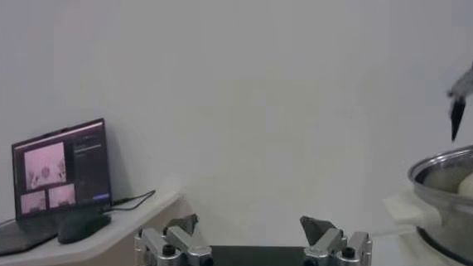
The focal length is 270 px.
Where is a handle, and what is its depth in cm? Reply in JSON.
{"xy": [411, 212], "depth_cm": 31.2}
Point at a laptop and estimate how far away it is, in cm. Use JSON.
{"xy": [61, 178], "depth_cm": 79.7}
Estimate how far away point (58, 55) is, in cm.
80.9
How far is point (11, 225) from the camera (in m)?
0.771
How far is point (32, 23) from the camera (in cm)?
81.7
